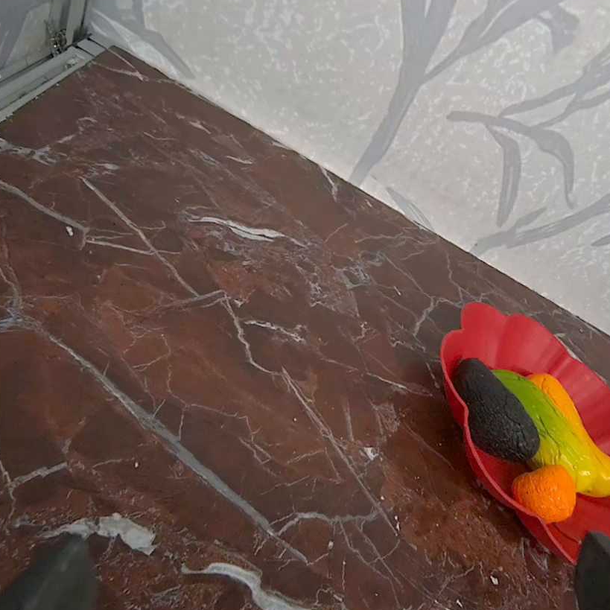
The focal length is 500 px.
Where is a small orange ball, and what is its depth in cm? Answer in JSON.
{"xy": [545, 489], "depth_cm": 39.9}
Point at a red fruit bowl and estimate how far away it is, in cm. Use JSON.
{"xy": [510, 343], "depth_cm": 53.8}
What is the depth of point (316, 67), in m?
0.617
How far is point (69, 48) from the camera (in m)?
0.573
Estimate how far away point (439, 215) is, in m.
0.713
